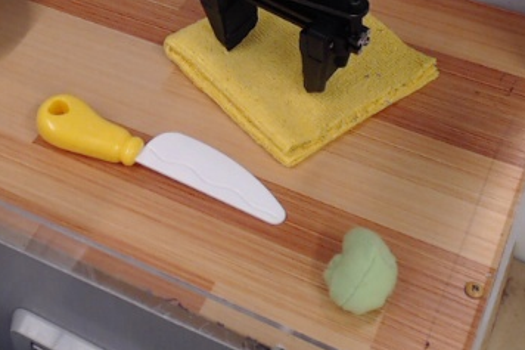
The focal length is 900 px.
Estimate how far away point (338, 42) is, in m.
0.416
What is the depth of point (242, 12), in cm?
47.0
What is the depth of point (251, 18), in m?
0.479
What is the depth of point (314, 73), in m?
0.432
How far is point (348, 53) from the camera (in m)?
0.444
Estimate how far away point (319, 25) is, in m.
0.410
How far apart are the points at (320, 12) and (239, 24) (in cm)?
7.1
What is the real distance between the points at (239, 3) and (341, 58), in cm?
5.9
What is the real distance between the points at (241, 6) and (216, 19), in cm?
1.5
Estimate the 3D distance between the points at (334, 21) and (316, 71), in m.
0.033
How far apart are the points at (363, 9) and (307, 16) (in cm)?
3.4
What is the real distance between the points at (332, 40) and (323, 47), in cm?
0.5
